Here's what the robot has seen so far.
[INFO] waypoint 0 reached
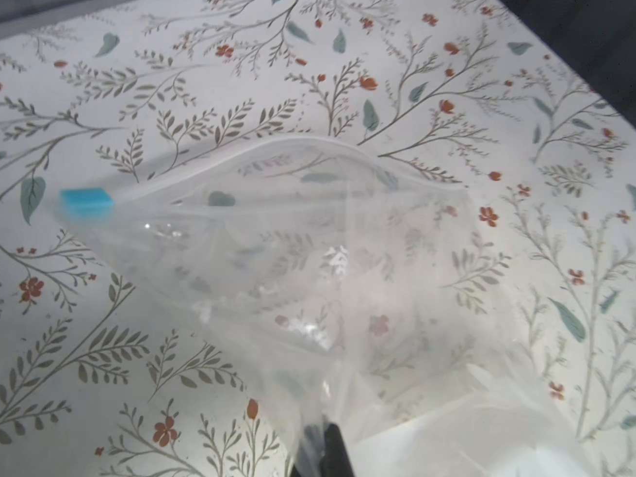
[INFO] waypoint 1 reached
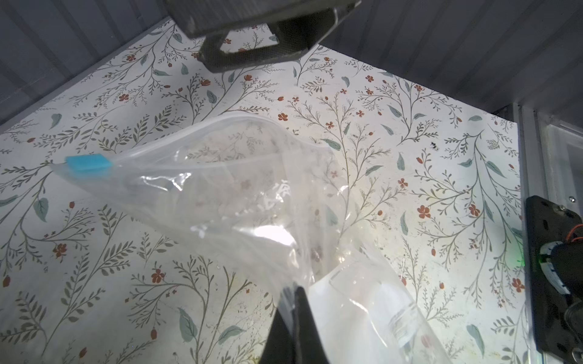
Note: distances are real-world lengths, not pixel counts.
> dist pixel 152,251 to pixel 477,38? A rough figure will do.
about 596 millimeters
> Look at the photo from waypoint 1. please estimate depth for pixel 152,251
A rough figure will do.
about 236 millimeters
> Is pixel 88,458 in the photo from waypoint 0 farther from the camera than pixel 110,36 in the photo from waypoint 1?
no
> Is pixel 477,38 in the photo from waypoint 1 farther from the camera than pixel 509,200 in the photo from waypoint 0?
yes
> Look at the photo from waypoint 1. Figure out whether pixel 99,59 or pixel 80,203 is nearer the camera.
pixel 80,203
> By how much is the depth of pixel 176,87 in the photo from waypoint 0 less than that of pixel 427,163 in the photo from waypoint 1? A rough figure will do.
57 millimeters
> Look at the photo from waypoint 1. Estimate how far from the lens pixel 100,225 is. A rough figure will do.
about 243 millimeters
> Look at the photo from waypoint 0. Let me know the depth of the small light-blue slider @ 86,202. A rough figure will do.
about 218 millimeters
